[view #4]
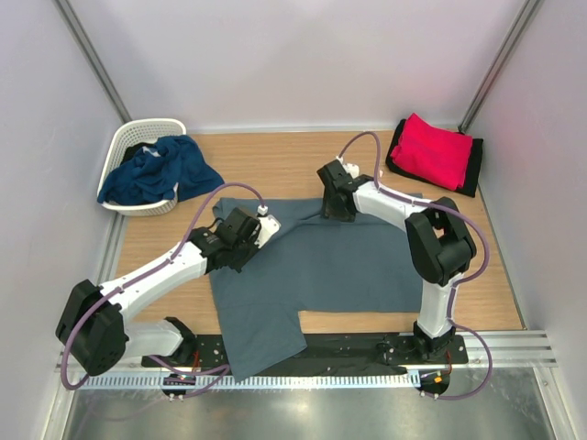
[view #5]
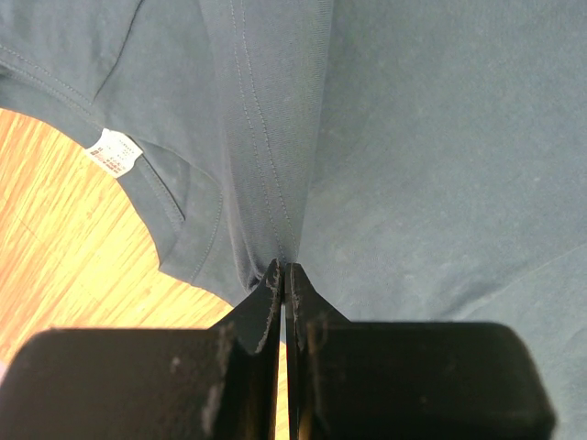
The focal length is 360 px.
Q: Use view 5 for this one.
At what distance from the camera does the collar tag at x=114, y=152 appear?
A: The picture puts the collar tag at x=114, y=152 at a depth of 23.2 cm.
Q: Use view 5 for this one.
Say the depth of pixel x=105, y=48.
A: The distance from the camera to pixel x=105, y=48 is 20.6 cm.
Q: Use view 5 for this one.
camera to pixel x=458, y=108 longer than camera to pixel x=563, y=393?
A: no
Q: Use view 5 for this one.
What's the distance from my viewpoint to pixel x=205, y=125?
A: The camera sees pixel x=205, y=125 at a depth of 20.9 cm.
